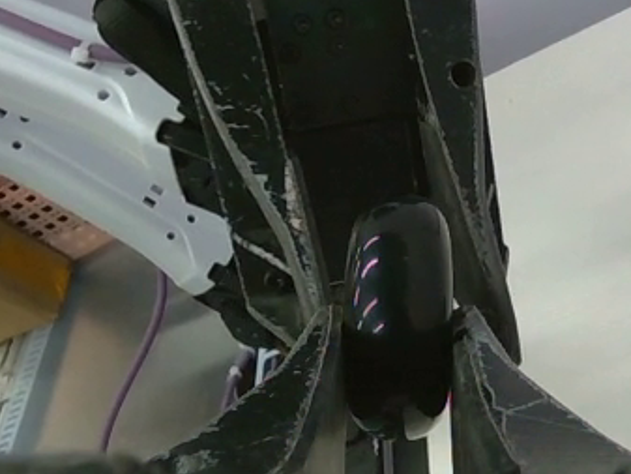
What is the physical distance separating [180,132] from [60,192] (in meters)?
0.16

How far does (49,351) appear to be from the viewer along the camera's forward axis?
91.1 cm

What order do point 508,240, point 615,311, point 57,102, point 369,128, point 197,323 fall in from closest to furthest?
point 369,128
point 57,102
point 615,311
point 508,240
point 197,323

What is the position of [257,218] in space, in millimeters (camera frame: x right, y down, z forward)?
(-16, -5, 212)

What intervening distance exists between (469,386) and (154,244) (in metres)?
0.43

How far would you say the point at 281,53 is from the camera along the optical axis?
0.703 feet

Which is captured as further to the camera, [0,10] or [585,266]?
[585,266]

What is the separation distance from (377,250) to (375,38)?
10.4 cm

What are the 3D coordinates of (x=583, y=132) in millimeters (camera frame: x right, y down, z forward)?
(228, -90, 600)

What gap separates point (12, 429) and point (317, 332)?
32.45 inches

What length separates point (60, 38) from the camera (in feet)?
1.30

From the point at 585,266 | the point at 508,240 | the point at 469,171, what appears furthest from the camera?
the point at 508,240

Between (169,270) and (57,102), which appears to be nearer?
(57,102)

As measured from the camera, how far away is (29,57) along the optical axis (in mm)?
394

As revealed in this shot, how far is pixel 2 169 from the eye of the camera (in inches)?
19.10

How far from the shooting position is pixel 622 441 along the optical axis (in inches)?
16.96

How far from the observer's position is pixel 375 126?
0.22m

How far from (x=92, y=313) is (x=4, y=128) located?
1.525 ft

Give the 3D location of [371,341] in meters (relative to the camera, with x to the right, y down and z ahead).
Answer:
(0.010, 0.017, 0.121)

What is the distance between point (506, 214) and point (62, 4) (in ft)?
1.66

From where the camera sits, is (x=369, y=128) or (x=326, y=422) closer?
(x=326, y=422)

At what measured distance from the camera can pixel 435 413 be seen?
3.55 inches

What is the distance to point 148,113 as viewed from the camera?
0.38 m
